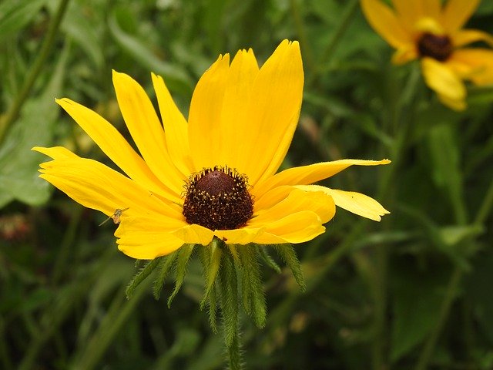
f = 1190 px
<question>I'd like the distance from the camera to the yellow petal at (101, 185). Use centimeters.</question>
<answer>26.2cm.</answer>
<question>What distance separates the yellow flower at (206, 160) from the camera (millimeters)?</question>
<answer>298mm or so.</answer>
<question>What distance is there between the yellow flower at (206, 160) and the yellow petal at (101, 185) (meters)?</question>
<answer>The distance is about 0.043m.</answer>
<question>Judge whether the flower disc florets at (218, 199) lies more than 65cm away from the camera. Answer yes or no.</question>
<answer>No</answer>
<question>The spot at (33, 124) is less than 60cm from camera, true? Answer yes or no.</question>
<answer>Yes</answer>
